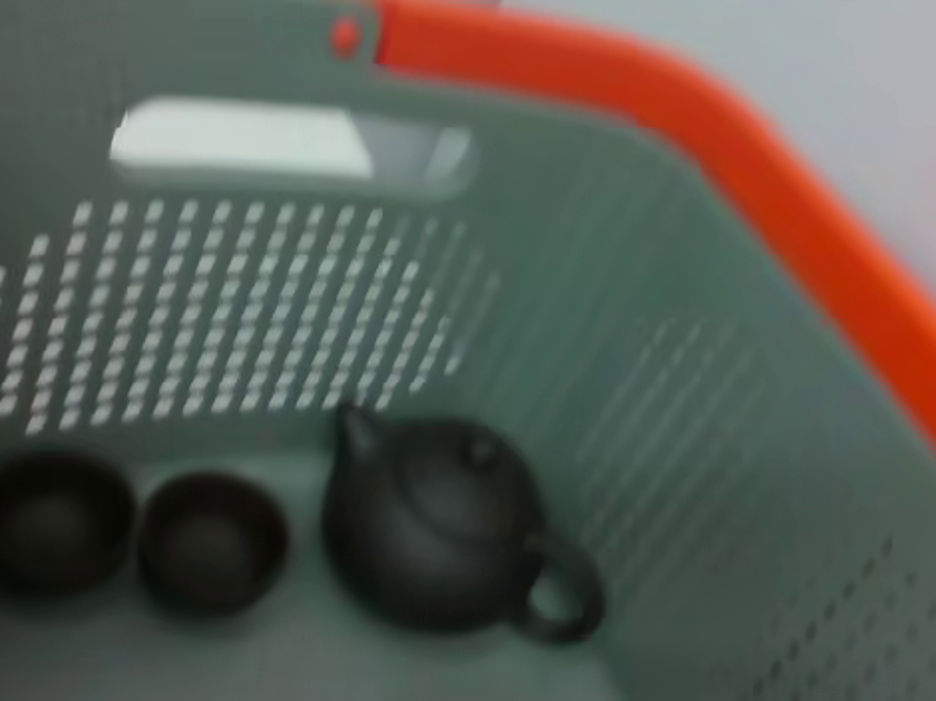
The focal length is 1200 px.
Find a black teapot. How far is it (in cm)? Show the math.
Position in the image: (437, 536)
Endpoints: (323, 508), (562, 540)
Apparent size = √((562 - 323)² + (540 - 508)²) = 241 px
Actual size ≈ 8.4 cm
Depth = focal length × actual size / apparent size = 1200 × 8.4 / 241 = 41.8 cm
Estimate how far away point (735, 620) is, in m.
0.383
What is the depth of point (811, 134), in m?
0.484
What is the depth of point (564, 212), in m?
0.407
